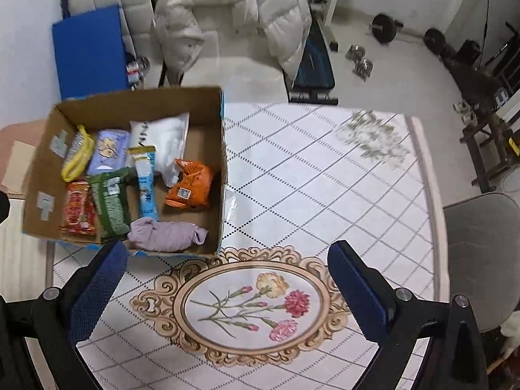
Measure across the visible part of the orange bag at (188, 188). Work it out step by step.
Physical size ≈ 7.3 cm
Endpoints: (185, 208), (194, 161)
Size in the image = sqrt((194 - 185)^2 + (208 - 161)^2) = 48 px
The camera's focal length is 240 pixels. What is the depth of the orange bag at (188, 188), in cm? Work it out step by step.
Depth = focal length * physical size / size in the image = 240 * 7.3 / 48 = 36.5 cm
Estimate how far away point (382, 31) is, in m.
1.467
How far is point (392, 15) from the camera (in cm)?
151.6
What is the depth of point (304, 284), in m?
0.339
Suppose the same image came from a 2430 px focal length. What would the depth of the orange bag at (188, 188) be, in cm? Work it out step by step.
Depth = focal length * physical size / size in the image = 2430 * 7.3 / 48 = 369.6 cm
